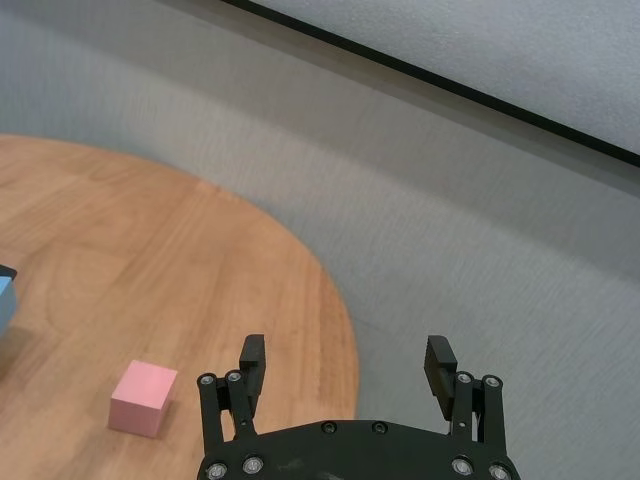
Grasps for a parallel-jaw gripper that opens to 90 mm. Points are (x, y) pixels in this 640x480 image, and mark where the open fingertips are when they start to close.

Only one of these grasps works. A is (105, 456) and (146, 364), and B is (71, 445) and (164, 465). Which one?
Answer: A

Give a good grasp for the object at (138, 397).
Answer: [[100, 398], [182, 417]]

